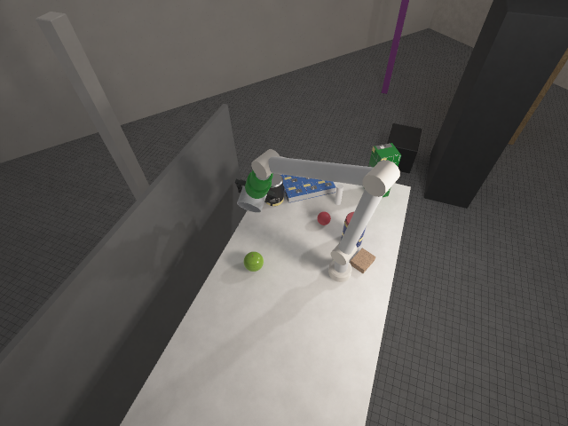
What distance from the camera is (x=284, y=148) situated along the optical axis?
2.845 metres

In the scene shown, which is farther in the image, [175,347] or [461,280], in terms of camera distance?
[461,280]

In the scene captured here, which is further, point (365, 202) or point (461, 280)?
point (461, 280)

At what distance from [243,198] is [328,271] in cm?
36.9

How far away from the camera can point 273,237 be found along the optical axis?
1.144m

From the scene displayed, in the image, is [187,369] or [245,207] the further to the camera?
[245,207]

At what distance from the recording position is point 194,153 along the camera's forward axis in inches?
47.23

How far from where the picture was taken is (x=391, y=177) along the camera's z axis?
660 mm

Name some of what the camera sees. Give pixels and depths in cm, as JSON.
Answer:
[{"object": "book", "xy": [305, 187], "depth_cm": 125.5}, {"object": "box", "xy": [362, 260], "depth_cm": 104.6}]

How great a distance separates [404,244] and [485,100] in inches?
37.78

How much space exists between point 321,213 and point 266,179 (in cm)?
31.6

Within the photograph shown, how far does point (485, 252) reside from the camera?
6.955ft

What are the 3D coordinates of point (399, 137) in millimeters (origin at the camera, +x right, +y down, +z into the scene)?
(903, -592, 2543)

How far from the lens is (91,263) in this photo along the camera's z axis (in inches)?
34.32

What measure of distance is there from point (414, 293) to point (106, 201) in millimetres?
2282

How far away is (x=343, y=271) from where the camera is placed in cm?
100.2

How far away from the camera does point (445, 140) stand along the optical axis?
218.7 cm

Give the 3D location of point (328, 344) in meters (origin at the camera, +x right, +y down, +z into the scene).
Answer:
(0.124, 0.366, 0.905)
